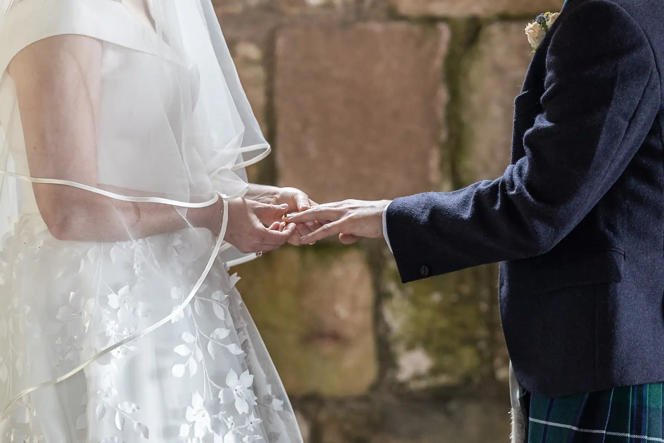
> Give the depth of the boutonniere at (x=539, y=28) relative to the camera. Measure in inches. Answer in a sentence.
The z-distance from the camera to the boutonniere at (x=539, y=28) is 58 inches.
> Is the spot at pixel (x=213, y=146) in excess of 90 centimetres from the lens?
yes
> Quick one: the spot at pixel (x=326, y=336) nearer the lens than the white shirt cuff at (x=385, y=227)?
no
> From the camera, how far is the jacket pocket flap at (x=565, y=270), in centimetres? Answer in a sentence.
Looking through the camera, the jacket pocket flap at (x=565, y=270) is about 137 centimetres away.
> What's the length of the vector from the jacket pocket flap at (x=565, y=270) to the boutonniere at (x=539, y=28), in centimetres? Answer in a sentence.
As the crow flies, the jacket pocket flap at (x=565, y=270) to the boutonniere at (x=539, y=28) is 40 centimetres.
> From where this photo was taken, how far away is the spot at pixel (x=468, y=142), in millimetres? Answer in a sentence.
The spot at pixel (x=468, y=142) sits 2008 millimetres from the camera.
